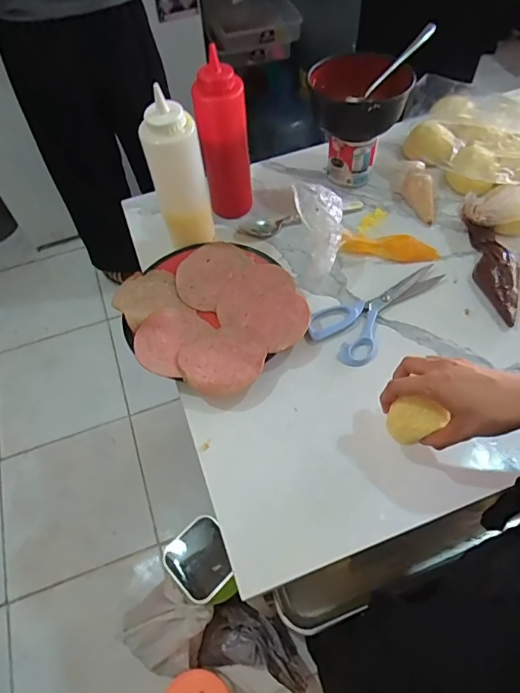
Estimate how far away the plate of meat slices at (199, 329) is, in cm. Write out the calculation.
Edge pixels: (138, 363), (290, 275)
Real size across the view ≈ 22.3 cm
Size in pixels = √((290 − 138)² + (363 − 275)²) = 176 px
Focal length ≈ 450 px
Distance from the camera = focal length × real size / size in pixels = 450 × 22.3 / 176 = 57.0 cm
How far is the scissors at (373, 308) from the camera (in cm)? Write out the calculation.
Edge pixels: (306, 335), (444, 276)
Real size across the view ≈ 19.2 cm
Size in pixels = √((444 − 306)² + (335 − 276)²) = 150 px
Distance from the camera = focal length × real size / size in pixels = 450 × 19.2 / 150 = 57.6 cm
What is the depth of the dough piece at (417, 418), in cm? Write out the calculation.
Edge pixels: (386, 420), (449, 420)
Real size across the view ≈ 6.2 cm
Size in pixels = 449 − 386 = 63 px
Distance from the camera = focal length × real size / size in pixels = 450 × 6.2 / 63 = 44.3 cm
